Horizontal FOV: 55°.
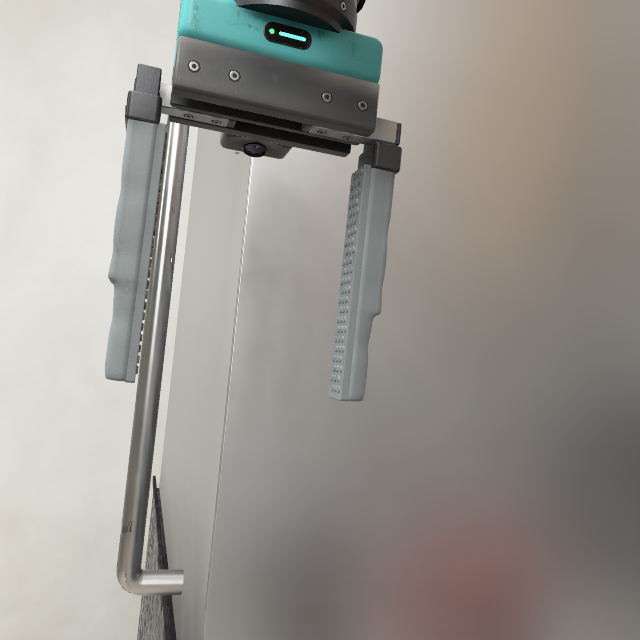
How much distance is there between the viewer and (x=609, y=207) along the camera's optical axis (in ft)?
1.896

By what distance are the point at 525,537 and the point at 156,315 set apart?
0.374 metres

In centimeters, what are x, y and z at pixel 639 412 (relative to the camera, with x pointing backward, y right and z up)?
(-57.6, 30.1, -8.7)

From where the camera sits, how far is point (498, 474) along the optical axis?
532 millimetres

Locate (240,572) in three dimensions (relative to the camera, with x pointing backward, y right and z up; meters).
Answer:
(-0.467, -0.061, -0.193)

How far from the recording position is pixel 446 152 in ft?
1.747

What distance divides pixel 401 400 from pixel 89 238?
151.2 cm

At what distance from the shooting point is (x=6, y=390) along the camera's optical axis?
5.611 feet

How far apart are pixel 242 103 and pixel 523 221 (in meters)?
0.382

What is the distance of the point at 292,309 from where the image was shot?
48.8cm

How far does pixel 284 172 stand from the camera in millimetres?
491

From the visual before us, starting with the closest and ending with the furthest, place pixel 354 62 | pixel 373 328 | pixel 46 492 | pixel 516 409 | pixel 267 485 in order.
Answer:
1. pixel 354 62
2. pixel 267 485
3. pixel 373 328
4. pixel 516 409
5. pixel 46 492

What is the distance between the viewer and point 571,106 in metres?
0.571

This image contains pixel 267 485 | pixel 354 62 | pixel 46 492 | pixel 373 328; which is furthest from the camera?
pixel 46 492

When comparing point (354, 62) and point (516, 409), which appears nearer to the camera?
point (354, 62)

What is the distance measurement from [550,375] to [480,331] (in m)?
0.081

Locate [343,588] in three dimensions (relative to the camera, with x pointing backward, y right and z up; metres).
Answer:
(-0.488, 0.019, -0.214)

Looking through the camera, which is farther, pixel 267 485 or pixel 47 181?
pixel 47 181

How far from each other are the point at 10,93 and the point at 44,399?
34.65 inches

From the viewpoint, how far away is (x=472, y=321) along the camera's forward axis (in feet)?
1.745

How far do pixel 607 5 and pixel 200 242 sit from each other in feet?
1.962

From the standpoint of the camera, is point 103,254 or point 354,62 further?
point 103,254

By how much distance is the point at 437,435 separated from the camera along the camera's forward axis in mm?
517
